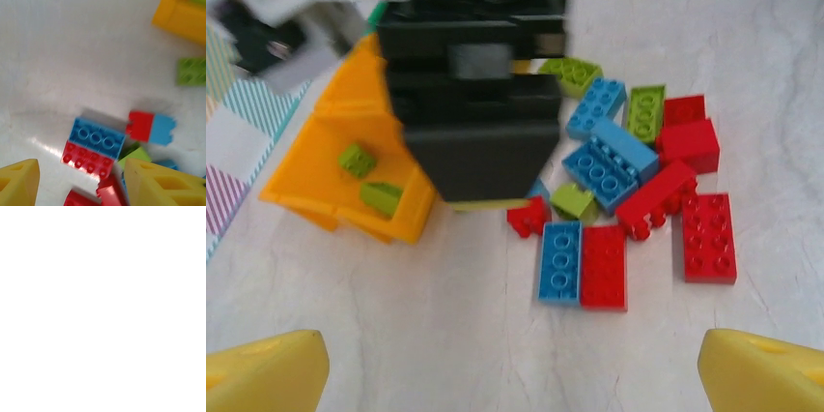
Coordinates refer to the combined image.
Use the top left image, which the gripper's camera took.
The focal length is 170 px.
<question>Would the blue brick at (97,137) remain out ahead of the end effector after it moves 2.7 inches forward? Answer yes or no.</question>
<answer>yes</answer>
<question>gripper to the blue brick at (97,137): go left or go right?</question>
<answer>right</answer>
